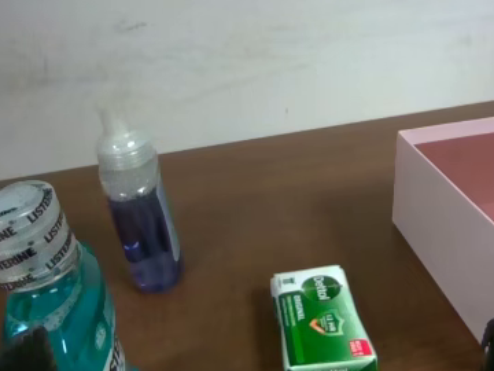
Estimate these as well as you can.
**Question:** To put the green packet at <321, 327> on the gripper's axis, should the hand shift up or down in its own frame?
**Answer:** down

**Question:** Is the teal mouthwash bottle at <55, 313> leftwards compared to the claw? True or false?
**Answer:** true

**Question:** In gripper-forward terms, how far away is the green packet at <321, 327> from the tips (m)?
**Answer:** ~0.147 m

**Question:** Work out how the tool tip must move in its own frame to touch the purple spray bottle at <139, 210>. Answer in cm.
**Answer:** left: 10.0 cm, down: 8.7 cm, forward: 21.9 cm

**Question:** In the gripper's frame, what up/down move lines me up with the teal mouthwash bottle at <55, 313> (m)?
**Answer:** down: 0.044 m

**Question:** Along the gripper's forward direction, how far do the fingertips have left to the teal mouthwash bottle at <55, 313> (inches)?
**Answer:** ~2.3 in

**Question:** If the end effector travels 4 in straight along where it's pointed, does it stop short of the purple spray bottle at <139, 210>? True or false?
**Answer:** true

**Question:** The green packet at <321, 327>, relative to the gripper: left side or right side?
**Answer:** right

